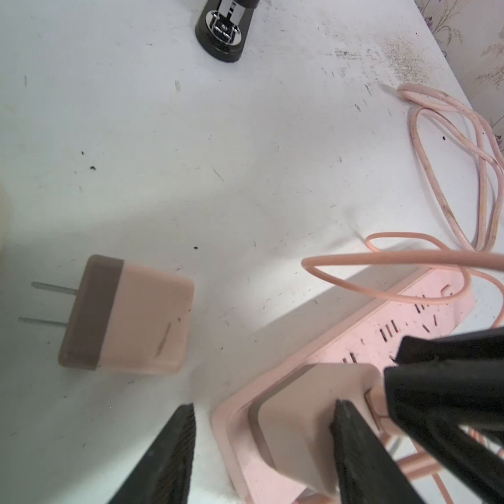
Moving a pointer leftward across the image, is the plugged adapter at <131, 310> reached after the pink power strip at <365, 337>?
Yes.

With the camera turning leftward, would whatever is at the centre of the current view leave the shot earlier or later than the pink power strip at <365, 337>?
Later.

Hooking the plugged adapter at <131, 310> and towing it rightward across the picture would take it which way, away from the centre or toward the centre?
Toward the centre.

